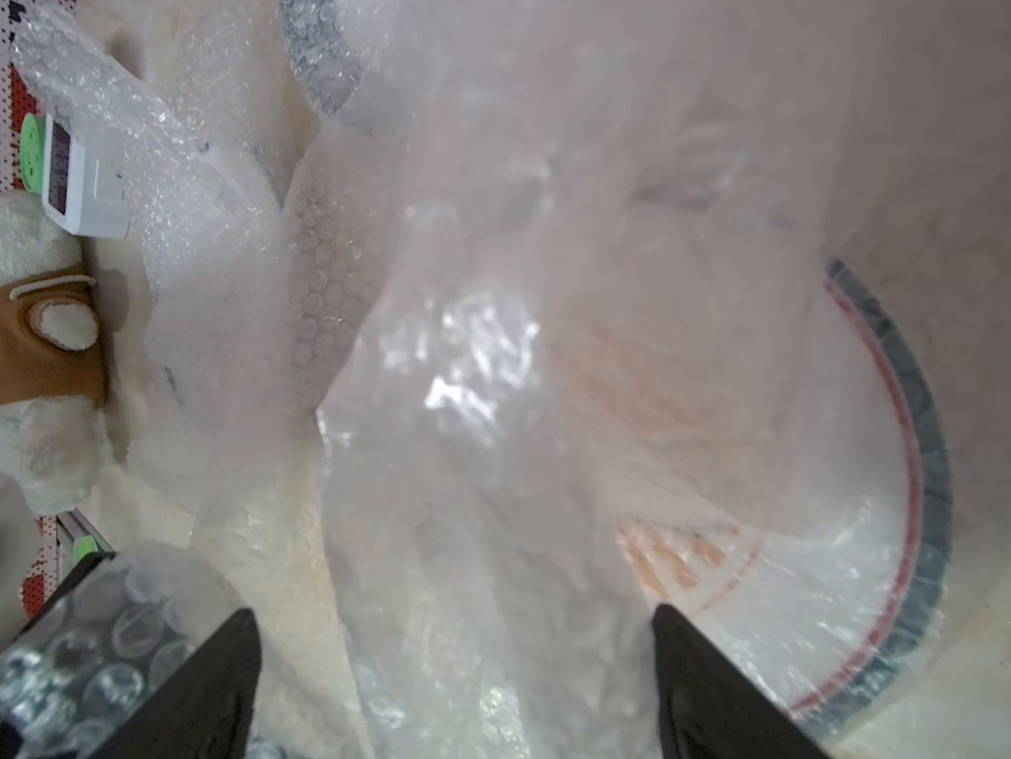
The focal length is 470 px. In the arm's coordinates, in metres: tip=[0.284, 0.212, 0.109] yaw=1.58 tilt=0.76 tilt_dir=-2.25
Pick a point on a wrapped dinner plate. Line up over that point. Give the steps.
Wrapped dinner plate: at (933, 470)
Going straight down, the gripper lands at: (602, 522)
Error right in the image: about 0.086 m
Error up in the image: about 0.027 m
Image right, in the arm's axes = (cos(yaw), sin(yaw)) = (cos(1.58), sin(1.58)) = (-0.009, 1.000)
Image up, in the arm's axes = (-sin(yaw), cos(yaw)) = (-1.000, -0.009)
Move = error right * image right + error up * image up = 0.086 * (-0.009, 1.000) + 0.027 * (-1.000, -0.009) = (-0.028, 0.086) m
Goal = tip + move = (0.284, 0.212) + (-0.028, 0.086) = (0.256, 0.298) m
Distance to move = sqrt((-0.028)^2 + 0.086^2) = 0.090 m
Lined up before the move (within 0.02 m)? 0.090 >= 0.02, so no
